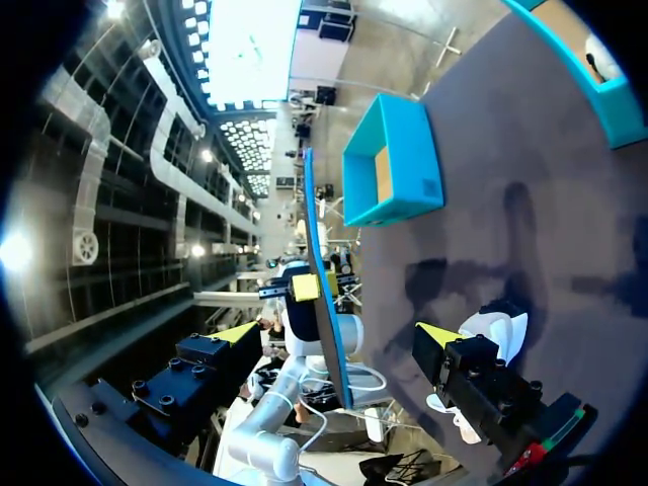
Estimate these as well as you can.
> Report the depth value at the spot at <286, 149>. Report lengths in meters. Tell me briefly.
It's 6.91 m away.
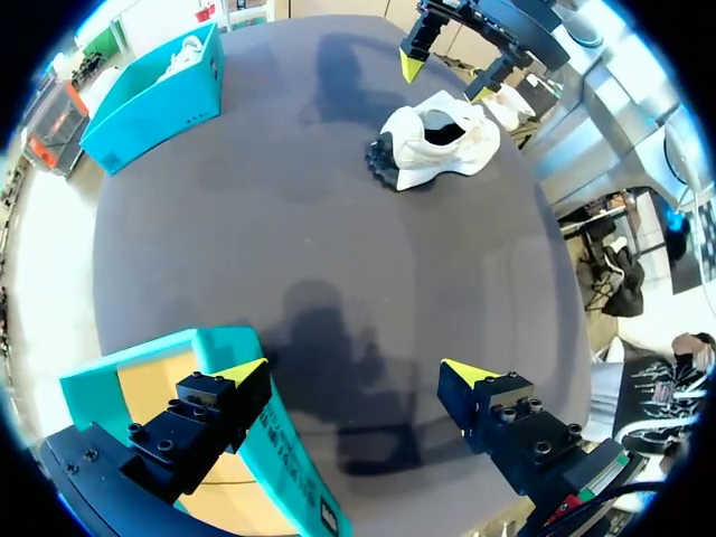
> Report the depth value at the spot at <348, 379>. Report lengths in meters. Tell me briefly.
It's 0.27 m away.
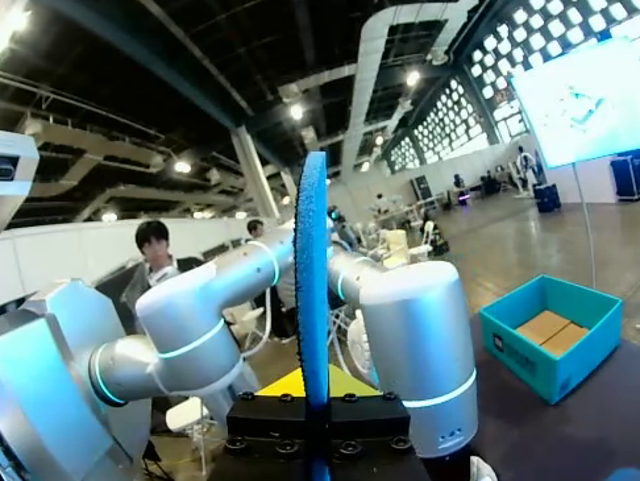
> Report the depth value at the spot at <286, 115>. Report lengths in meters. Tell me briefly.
It's 6.21 m away.
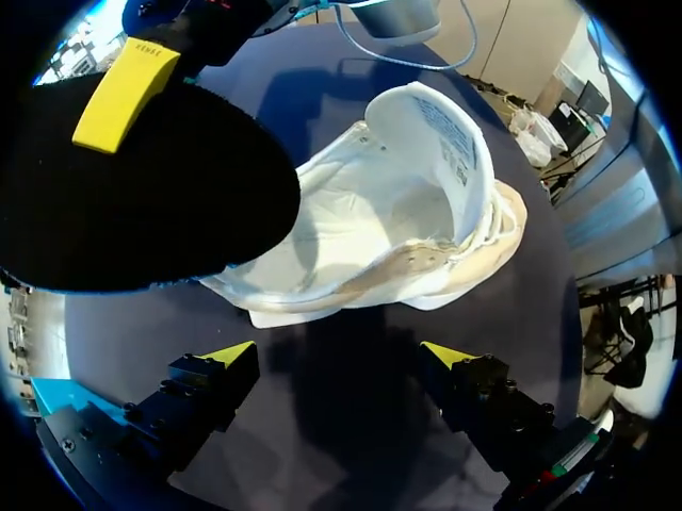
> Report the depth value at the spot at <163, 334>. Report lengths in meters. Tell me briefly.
It's 0.19 m away.
